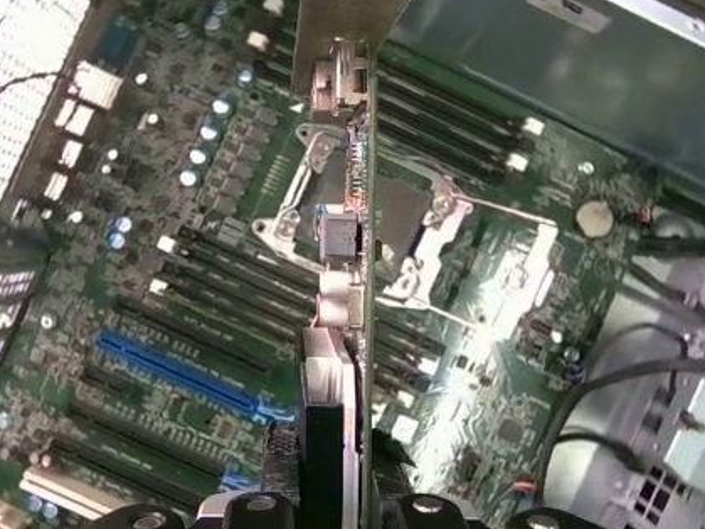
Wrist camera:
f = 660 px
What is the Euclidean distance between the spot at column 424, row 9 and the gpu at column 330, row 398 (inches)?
Roughly 8.8 in.
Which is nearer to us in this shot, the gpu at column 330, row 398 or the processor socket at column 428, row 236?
The gpu.
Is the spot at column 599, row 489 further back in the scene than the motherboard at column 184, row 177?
Yes.
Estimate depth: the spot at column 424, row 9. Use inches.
Roughly 12.0 in.
